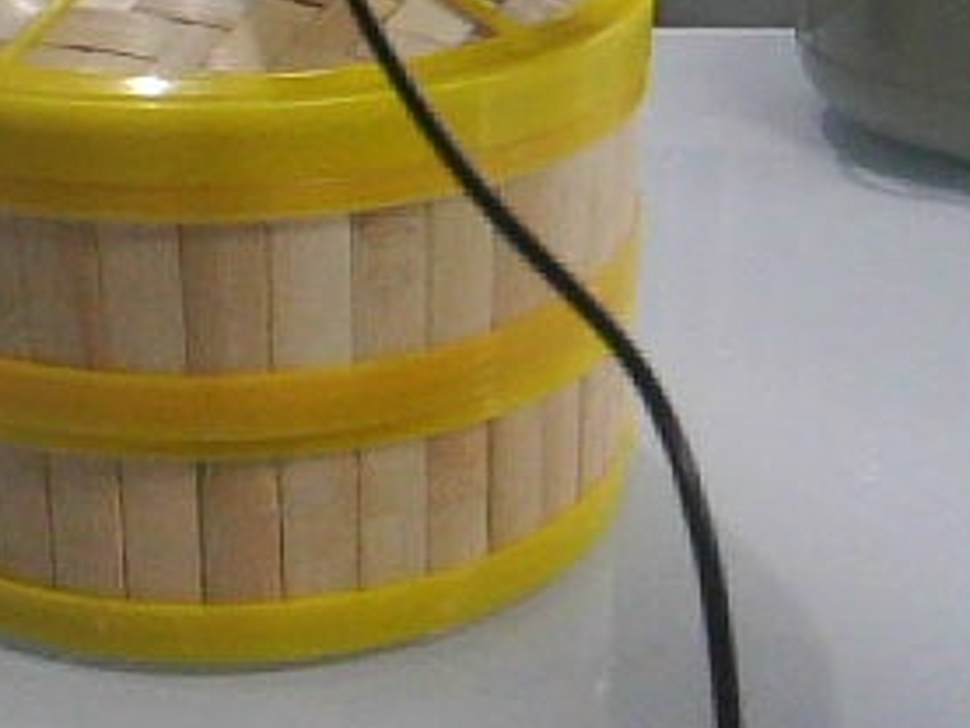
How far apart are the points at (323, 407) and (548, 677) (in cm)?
8.7
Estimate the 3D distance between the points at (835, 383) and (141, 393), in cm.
26.5
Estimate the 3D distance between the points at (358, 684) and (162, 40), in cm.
15.4
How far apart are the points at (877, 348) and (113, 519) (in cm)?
29.4
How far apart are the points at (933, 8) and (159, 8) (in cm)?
41.2
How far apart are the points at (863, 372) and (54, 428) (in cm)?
28.9
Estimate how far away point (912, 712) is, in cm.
39.2
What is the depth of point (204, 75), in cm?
36.1
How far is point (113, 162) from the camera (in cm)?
34.9
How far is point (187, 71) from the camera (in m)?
0.362
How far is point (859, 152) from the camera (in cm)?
75.1
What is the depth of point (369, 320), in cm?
37.1
